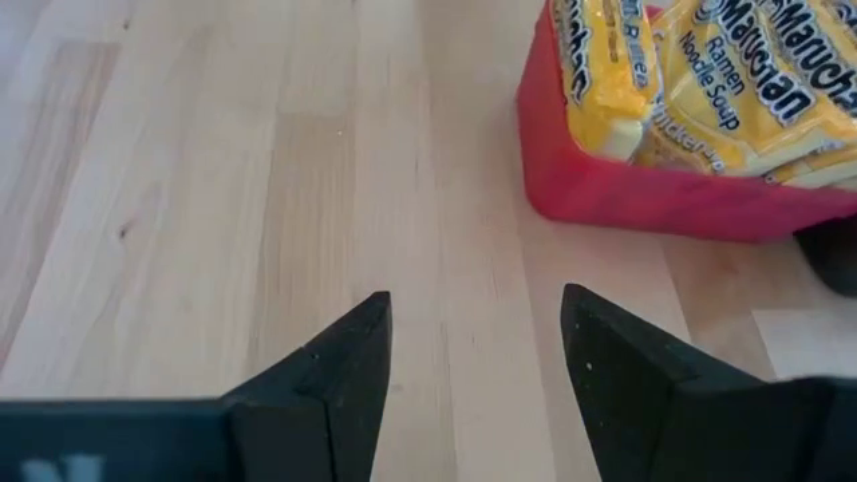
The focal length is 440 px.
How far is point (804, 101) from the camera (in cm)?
18.5
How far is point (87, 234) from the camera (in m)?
0.201
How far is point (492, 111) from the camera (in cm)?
28.3
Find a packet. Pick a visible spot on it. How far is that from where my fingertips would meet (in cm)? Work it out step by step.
Where the fingertips would meet: at (468, 316), depth ≈ 10.9 cm
Packet: at (603, 28), depth ≈ 17.9 cm
Ahead = object depth − fingertip depth = 17.9 − 10.9 = 7.0 cm
Right of the fingertips ≈ 6.3 cm
Down from the fingertips ≈ -10.7 cm
Total distance = √(ahead² + right² + down²) = √(7.0² + 6.3² + (-10.7)²) = 14.3 cm
